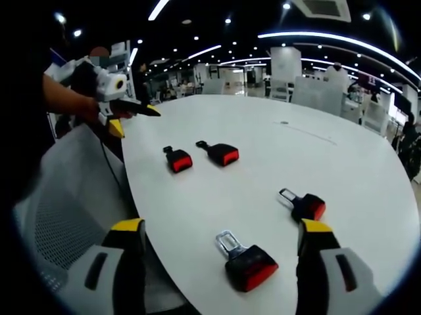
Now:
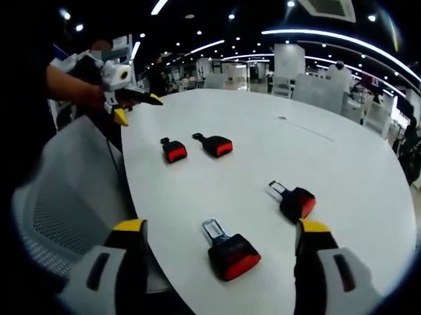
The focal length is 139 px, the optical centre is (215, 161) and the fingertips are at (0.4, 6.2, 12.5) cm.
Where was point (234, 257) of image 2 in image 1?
[252, 269]
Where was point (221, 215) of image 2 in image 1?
[233, 226]
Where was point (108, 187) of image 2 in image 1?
[109, 195]
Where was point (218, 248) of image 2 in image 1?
[235, 261]
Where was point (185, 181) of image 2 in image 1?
[192, 192]
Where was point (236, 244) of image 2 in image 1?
[254, 256]
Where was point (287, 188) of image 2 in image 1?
[297, 195]
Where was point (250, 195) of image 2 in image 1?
[261, 204]
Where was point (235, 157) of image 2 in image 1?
[241, 164]
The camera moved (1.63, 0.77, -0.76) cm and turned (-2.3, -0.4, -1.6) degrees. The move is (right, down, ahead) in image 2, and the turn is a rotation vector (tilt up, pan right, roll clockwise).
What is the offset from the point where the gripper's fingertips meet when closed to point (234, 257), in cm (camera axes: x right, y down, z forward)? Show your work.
Same point in image 1: (252, 269)
Lens distortion: too large to triangulate
Depth by eye: about 11.8 cm
Right of the camera: about 2.0 cm
Down from the camera: about 10.0 cm
Offset = (right, down, depth) - fingertips = (2.0, 10.0, 11.8) - (0.4, 6.2, 12.5) = (1.6, 3.8, -0.7) cm
Between the fingers? no
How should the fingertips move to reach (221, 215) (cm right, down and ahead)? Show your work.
Same point in image 1: (233, 226)
Lens distortion: too large to triangulate
Depth by eye: about 19.6 cm
Right of the camera: about 0.9 cm
Down from the camera: about 8.1 cm
Offset = (right, down, depth) - fingertips = (0.9, 8.1, 19.6) - (0.4, 6.2, 12.5) = (0.5, 1.9, 7.1) cm
Between the fingers? no
